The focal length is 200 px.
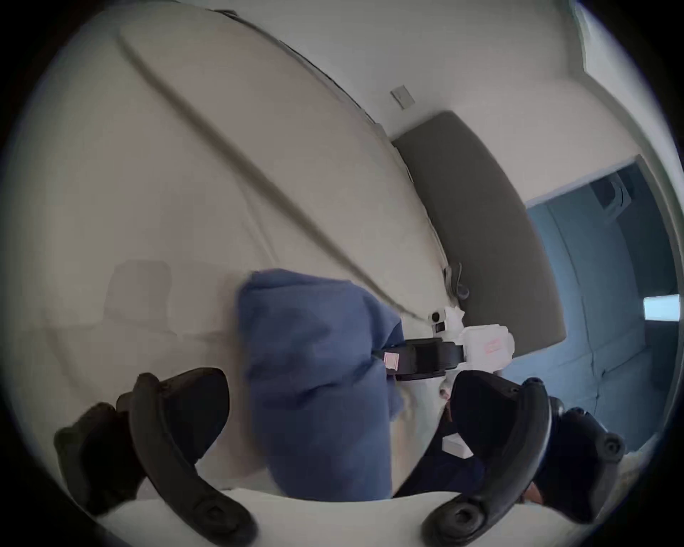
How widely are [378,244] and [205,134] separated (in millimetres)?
298

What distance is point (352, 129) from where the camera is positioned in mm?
487

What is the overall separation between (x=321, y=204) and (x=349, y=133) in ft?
1.144

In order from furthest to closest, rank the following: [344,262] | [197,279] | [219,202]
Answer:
[344,262]
[219,202]
[197,279]

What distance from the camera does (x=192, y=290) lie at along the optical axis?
0.109 meters

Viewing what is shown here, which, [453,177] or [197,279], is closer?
[197,279]

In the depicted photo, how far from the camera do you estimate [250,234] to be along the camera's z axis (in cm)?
16.0

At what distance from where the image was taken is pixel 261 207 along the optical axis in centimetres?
17.7

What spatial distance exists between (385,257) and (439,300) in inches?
13.10

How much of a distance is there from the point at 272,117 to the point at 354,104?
27.50 inches

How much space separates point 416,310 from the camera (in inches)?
15.59

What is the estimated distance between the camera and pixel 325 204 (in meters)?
0.258

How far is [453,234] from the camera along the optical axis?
907 mm

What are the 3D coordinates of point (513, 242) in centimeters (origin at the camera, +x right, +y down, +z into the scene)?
(77.2, -14.5, 69.6)

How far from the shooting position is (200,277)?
11.6 centimetres

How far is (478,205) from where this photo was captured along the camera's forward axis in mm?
822

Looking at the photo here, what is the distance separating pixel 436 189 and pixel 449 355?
1042mm

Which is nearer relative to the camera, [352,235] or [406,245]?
[352,235]

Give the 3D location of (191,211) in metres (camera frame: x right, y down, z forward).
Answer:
(-0.115, -0.048, 0.122)

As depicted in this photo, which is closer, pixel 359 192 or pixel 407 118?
pixel 359 192

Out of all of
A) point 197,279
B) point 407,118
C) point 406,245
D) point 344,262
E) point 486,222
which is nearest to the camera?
point 197,279

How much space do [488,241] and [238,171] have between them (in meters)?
0.997

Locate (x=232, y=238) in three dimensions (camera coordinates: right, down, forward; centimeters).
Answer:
(-8.8, -2.9, 14.4)
